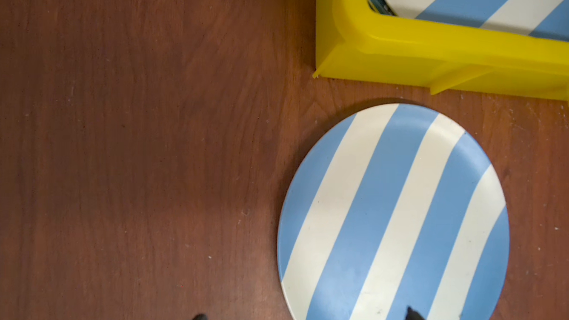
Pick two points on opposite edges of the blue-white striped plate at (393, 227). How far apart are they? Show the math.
Physical size: about 20.4 cm
Edge pixels: (285, 296), (500, 186)
Size in the image = sqrt((500 - 285)^2 + (296 - 186)^2) = 242 px
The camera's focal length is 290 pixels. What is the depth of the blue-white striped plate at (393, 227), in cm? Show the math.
Distance from the camera = focal length * physical size / size in the image = 290 * 20.4 / 242 = 24.4 cm
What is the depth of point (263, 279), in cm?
20.9
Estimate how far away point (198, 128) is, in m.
0.20
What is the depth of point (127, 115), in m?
0.19
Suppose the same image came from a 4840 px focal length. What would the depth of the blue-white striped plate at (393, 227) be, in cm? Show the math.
Distance from the camera = focal length * physical size / size in the image = 4840 * 20.4 / 242 = 408.0 cm
